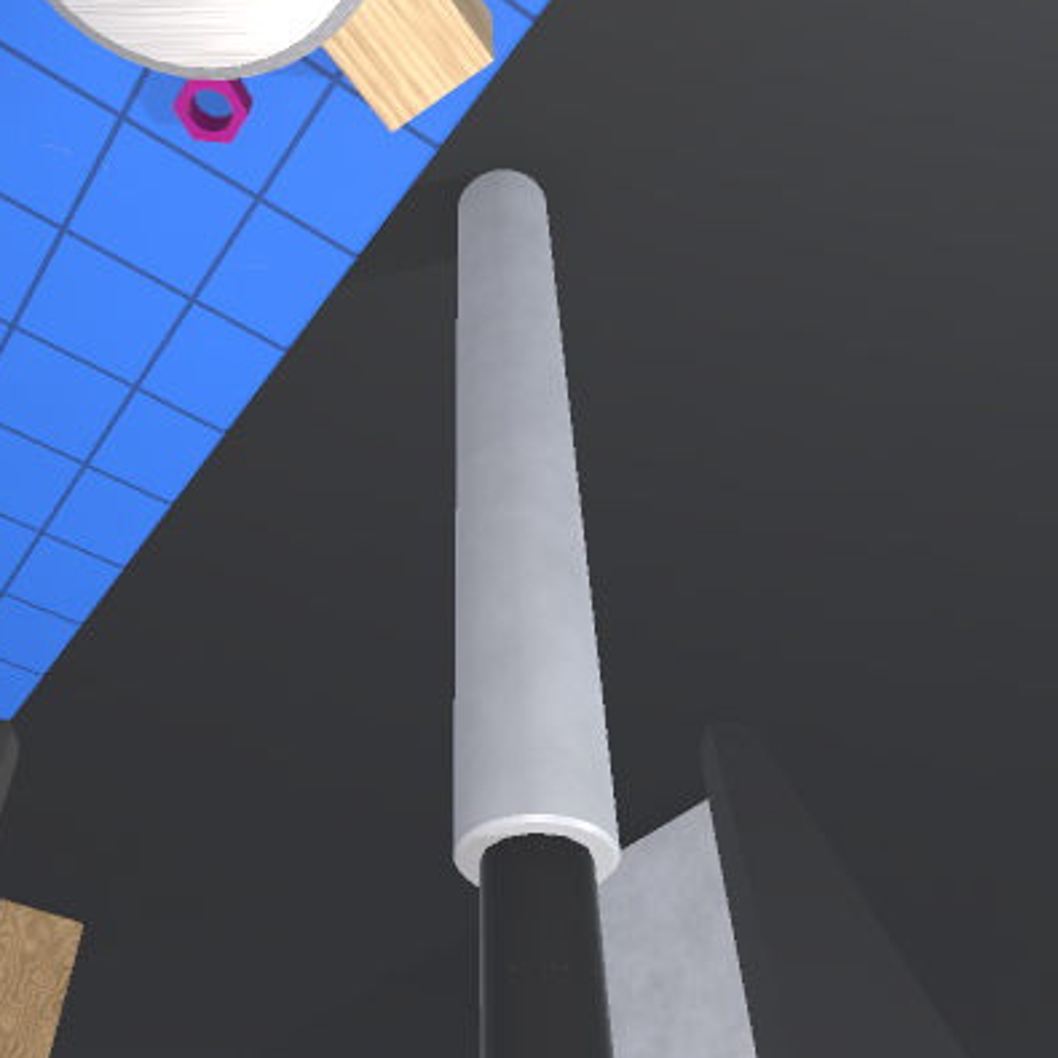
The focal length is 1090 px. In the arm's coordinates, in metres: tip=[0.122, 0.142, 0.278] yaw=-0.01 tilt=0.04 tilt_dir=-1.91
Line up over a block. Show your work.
Block: at (413, 25)
Where the gripper would land: (415, 44)
Error right in the image ≈ 0.000 m
Error up in the image ≈ 0.005 m
Image right, in the arm's axes = (cos(yaw), sin(yaw)) = (cos(-0.01), sin(-0.01)) = (1.000, -0.010)
Image up, in the arm's axes = (-sin(yaw), cos(yaw)) = (0.010, 1.000)
Move = error right · image right + error up · image up = 0.000 · (1.000, -0.010) + 0.005 · (0.010, 1.000) = (0.000, 0.005) m
Goal = tip + move = (0.122, 0.142) + (0.000, 0.005) = (0.122, 0.147) m
Distance to move = √(0.000² + 0.005²) = 0.005 m
Already lined up (within 0.02 m)? 0.005 < 0.02, so yes
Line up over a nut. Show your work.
Nut: at (210, 124)
Where the gripper would land: (415, 44)
Error right in the image ≈ -0.063 m
Error up in the image ≈ -0.035 m
Image right, in the arm's axes = (cos(yaw), sin(yaw)) = (cos(-0.01), sin(-0.01)) = (1.000, -0.010)
Image up, in the arm's axes = (-sin(yaw), cos(yaw)) = (0.010, 1.000)
Move = error right · image right + error up · image up = -0.063 · (1.000, -0.010) + (-0.035) · (0.010, 1.000) = (-0.063, -0.034) m
Goal = tip + move = (0.122, 0.142) + (-0.063, -0.034) = (0.059, 0.108) m
Distance to move = √((-0.063)² + (-0.034)²) = 0.072 m
Already lined up (within 0.02 m)? 0.072 ≥ 0.02, so no
